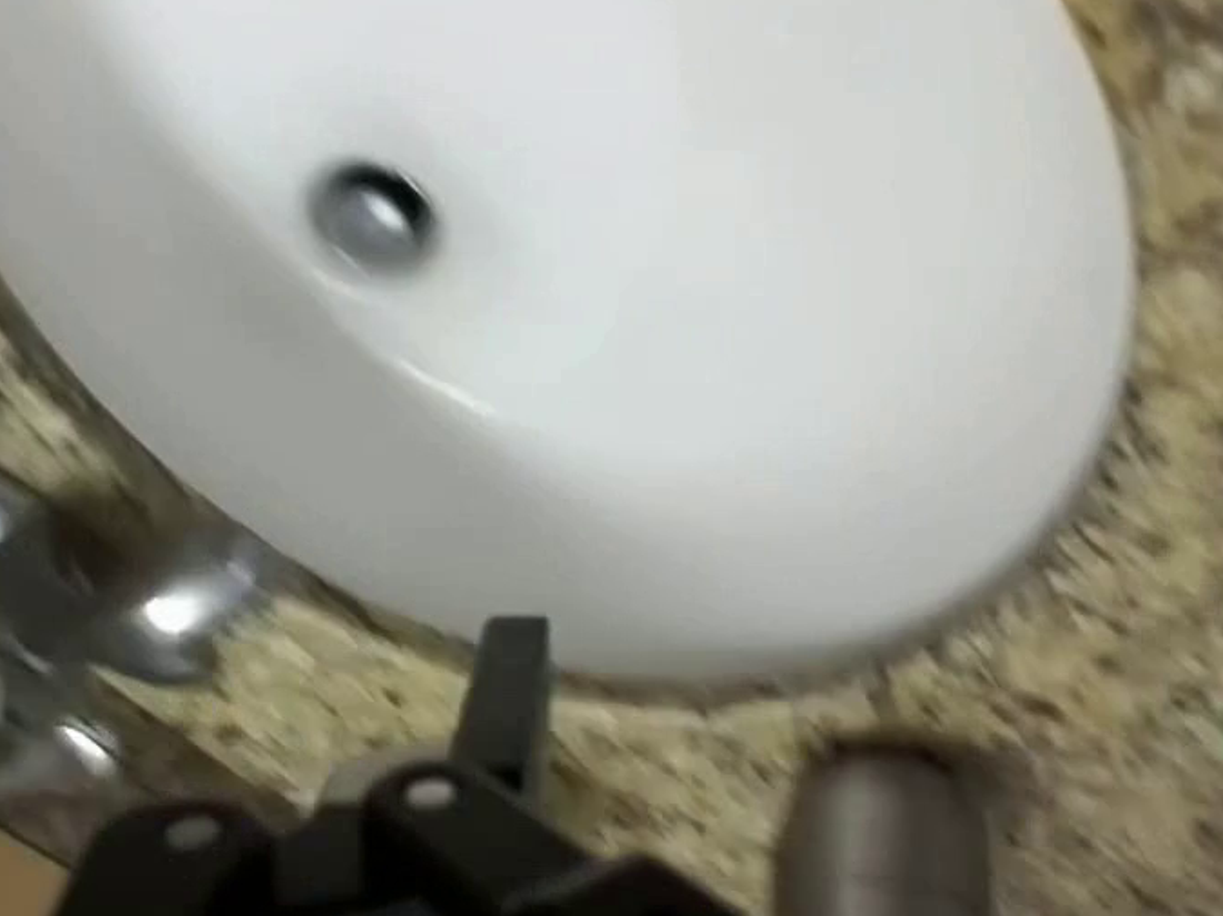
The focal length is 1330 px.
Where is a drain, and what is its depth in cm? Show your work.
Position in the image: (365, 207)
Endpoints: (325, 174), (423, 260)
Apparent size = sqrt((423 - 325)^2 + (260 - 174)^2) = 130 px
True size: about 3.9 cm
Depth = focal length * true size / apparent size = 1330 * 3.9 / 130 = 39.9 cm
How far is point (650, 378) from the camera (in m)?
0.450
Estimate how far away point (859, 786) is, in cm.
51.9
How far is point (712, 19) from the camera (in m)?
0.347
